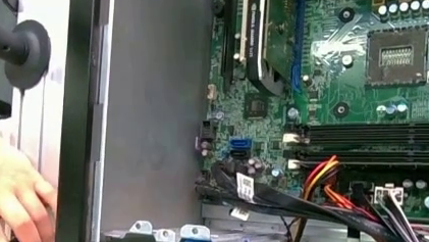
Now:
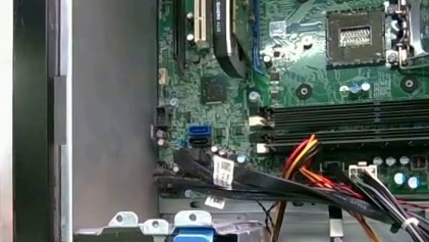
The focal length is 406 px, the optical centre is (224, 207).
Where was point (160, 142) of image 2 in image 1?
[204, 152]
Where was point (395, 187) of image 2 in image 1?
[426, 210]
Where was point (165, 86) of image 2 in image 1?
[213, 100]
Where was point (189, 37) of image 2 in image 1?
[235, 56]
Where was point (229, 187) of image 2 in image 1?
[251, 201]
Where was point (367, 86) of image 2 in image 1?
[403, 107]
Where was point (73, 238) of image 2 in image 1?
[101, 239]
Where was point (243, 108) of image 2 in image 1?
[281, 124]
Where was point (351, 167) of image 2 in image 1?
[377, 189]
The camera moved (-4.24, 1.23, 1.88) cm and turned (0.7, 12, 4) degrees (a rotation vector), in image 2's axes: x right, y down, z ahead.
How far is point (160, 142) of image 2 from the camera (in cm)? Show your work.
Match in image 1: (204, 152)
Lens distortion: small
With the camera's turn undone = (204, 152) rotated by (-0.7, -12, -4) degrees = (113, 160)
Disparity in x = 113 − 160 = -47 px
Pixels from centre = 113 − 224 = -111 px
Depth = (focal length × move right − pixels from centre × move ahead) / disparity = (406 × (-4.24) − (-111) × 1.88) / (-47) = (-1721.44 − (-208.68)) / (-47) = -1512.76 / (-47) = 32.2 cm
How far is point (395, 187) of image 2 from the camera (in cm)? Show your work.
Match in image 1: (426, 210)
Lens distortion: small
With the camera's turn undone = (426, 210) rotated by (-0.7, -12, -4) degrees = (329, 204)
Disparity in x = 329 − 395 = -66 px
Pixels from centre = 329 − 224 = 105 px
Depth = (focal length × move right − pixels from centre × move ahead) / disparity = (406 × (-4.24) − 105 × 1.88) / (-66) = (-1721.44 − 197.4) / (-66) = -1918.84 / (-66) = 29.1 cm
